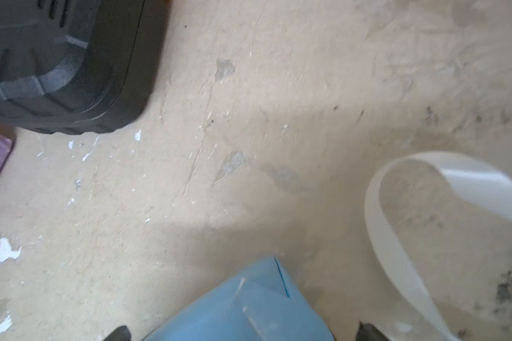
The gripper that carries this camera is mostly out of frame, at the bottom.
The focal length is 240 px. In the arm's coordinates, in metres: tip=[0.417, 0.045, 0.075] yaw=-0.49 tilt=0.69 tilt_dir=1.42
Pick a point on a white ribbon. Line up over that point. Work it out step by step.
White ribbon: pixel (480, 184)
Spot straight below the gripper: (271, 304)
Offset right in the image: about 0.117 m
Offset up in the image: about 0.066 m
Image right, in the arm's axes = (cos(yaw), sin(yaw)) = (cos(-0.49), sin(-0.49)) = (0.882, -0.471)
Image up, in the arm's axes = (-sin(yaw), cos(yaw)) = (0.471, 0.882)
Move = offset right * image right + offset up * image up = 0.117 * (0.882, -0.471) + 0.066 * (0.471, 0.882) = (0.134, 0.003) m
Goal = tip + move = (0.417, 0.045) + (0.134, 0.003) = (0.551, 0.048) m
Distance to move = sqrt(0.134^2 + 0.003^2) = 0.134 m
Already lined up (within 0.02 m)? 0.134 >= 0.02, so no
